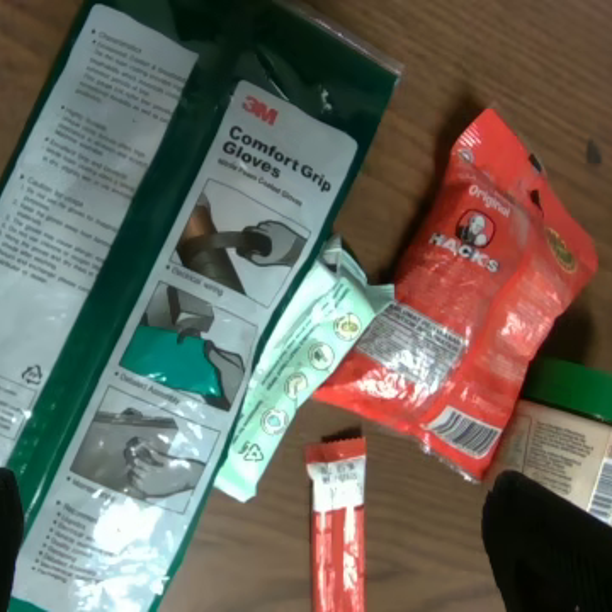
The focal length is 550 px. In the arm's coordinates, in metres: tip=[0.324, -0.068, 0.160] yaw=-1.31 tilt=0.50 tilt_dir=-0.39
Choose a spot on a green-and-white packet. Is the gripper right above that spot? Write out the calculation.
Green-and-white packet: pixel (334, 306)
Going straight down, the gripper lands at: (141, 368)
Error right in the image: about 0.089 m
Error up in the image: about 0.024 m
Image right, in the arm's axes = (cos(yaw), sin(yaw)) = (cos(-1.31), sin(-1.31)) = (0.258, -0.966)
Image up, in the arm's axes = (-sin(yaw), cos(yaw)) = (0.966, 0.258)
Move = error right * image right + error up * image up = 0.089 * (0.258, -0.966) + 0.024 * (0.966, 0.258) = (0.046, -0.080) m
Target = tip + move = (0.324, -0.068) + (0.046, -0.080) = (0.370, -0.148) m
Length of the move = sqrt(0.046^2 + (-0.080)^2) = 0.092 m
Lined up (within 0.02 m)? 0.092 >= 0.02, so no
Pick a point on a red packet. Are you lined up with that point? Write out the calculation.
Red packet: pixel (334, 458)
Going straight down, the gripper lands at: (141, 368)
Error right in the image: about 0.101 m
Error up in the image: about -0.056 m
Image right, in the arm's axes = (cos(yaw), sin(yaw)) = (cos(-1.31), sin(-1.31)) = (0.258, -0.966)
Image up, in the arm's axes = (-sin(yaw), cos(yaw)) = (0.966, 0.258)
Move = error right * image right + error up * image up = 0.101 * (0.258, -0.966) + (-0.056) * (0.966, 0.258) = (-0.028, -0.112) m
Target = tip + move = (0.324, -0.068) + (-0.028, -0.112) = (0.296, -0.180) m
Length of the move = sqrt((-0.028)^2 + (-0.112)^2) = 0.115 m
Lined up (within 0.02 m)? 0.115 >= 0.02, so no
